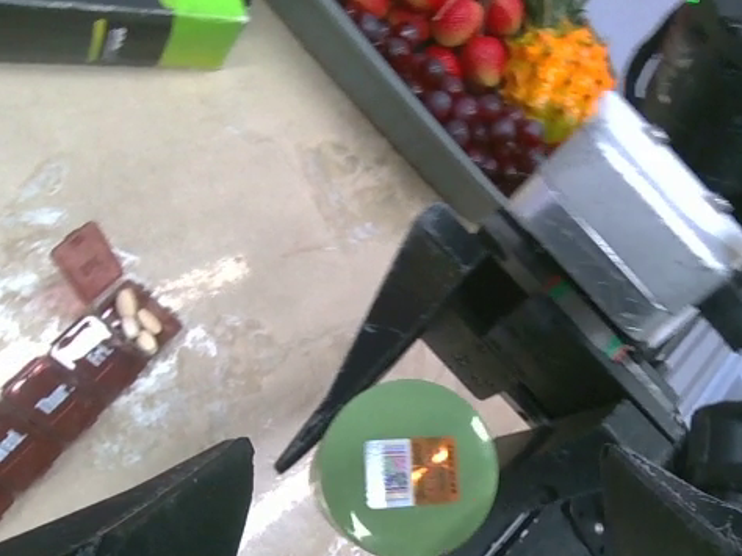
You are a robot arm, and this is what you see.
If this photo were flipped left-to-right, would the green pill bottle located at (404, 465) be to the right or left of the white pill located at (151, 323)?
Left.
If I want to set a napkin beside the white pill located at (151, 323) on the side away from the green pill bottle located at (404, 465), which side of the white pill located at (151, 323) is that in the image, left or right?
Left.
